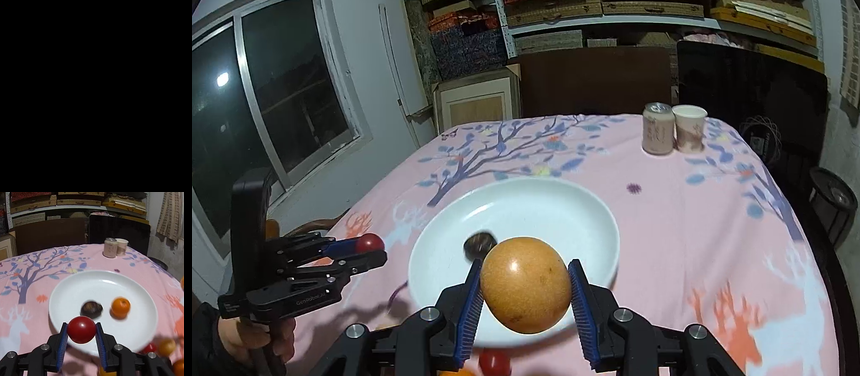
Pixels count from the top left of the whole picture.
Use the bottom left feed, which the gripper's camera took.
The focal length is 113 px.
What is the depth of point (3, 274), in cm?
39.6
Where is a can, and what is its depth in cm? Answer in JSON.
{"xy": [110, 248], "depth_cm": 48.0}
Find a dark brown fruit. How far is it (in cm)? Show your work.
Pixel: (91, 307)
Edges: (81, 306), (101, 312)
Span in the image = sqrt((101 - 81)^2 + (312 - 306)^2) = 21 px
Actual span: about 4.4 cm
Depth = focal length * actual span / span in the image = 113 * 4.4 / 21 = 23.7 cm
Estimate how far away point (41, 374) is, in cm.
5.2
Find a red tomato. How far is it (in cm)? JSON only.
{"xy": [81, 332], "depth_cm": 10.5}
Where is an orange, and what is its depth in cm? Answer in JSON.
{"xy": [120, 307], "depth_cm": 22.9}
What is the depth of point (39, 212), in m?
0.949
